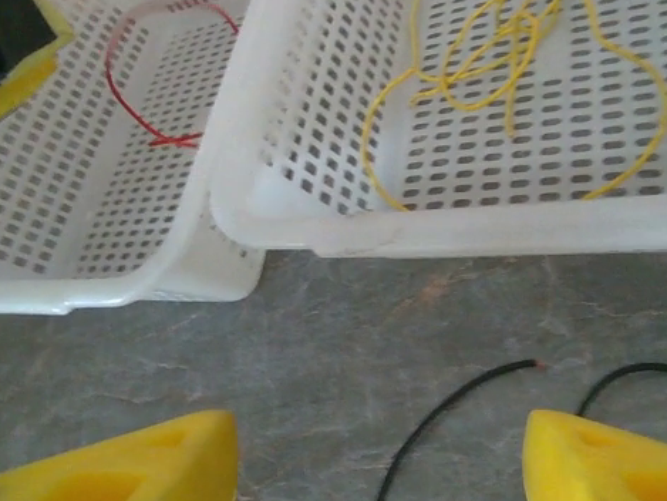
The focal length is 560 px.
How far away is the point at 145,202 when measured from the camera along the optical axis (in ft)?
1.43

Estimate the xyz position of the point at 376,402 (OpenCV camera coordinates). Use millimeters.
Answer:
(22, 77, 287)

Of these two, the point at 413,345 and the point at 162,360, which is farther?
the point at 162,360

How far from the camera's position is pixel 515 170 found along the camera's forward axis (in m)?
0.30

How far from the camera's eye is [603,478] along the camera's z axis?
66 mm

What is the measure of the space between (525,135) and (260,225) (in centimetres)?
16.3

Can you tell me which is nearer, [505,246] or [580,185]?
[505,246]

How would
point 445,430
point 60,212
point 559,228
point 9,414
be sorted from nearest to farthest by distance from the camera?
point 559,228 → point 445,430 → point 9,414 → point 60,212

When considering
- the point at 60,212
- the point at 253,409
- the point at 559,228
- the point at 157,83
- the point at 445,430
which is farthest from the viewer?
the point at 157,83

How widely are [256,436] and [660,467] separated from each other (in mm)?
268

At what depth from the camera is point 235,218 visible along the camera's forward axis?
23.7cm

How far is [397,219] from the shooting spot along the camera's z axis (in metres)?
0.20

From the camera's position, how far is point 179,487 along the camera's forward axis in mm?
72

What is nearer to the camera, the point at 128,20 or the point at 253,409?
the point at 253,409

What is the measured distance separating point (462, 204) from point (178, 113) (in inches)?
10.69

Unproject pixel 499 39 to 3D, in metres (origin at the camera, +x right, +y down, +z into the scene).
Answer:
(0.105, -0.134, 0.338)

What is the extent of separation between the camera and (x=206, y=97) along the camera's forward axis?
459 mm

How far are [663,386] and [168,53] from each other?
0.48 meters

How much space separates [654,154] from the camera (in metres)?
0.26

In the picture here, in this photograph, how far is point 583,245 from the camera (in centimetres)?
16.4

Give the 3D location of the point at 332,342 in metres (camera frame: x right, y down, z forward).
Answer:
(0.000, 0.051, 0.314)

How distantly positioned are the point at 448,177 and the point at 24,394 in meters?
0.34

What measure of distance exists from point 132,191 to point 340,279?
0.21m
